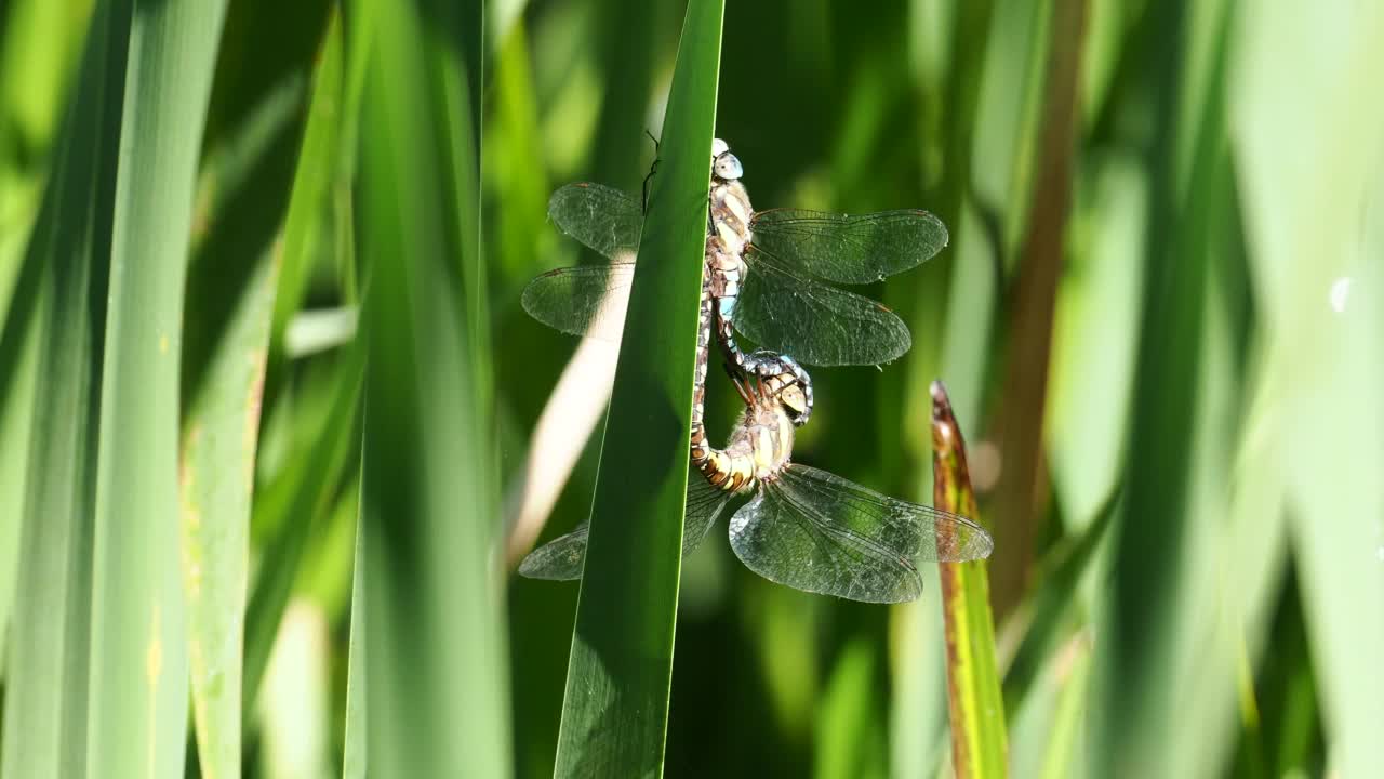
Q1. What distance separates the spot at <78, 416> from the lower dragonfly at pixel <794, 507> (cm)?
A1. ~12.2 centimeters

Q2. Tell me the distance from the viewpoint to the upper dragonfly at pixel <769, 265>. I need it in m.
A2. Somewhere near 0.240 meters.

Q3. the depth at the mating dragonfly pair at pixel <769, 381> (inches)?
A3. The mating dragonfly pair at pixel <769, 381> sits about 9.1 inches away.

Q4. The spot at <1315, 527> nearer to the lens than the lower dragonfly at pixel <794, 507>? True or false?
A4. true

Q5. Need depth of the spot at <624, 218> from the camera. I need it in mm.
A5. Depth: 218 millimeters.

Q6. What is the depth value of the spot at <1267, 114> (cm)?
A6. Close to 19.4 centimeters.

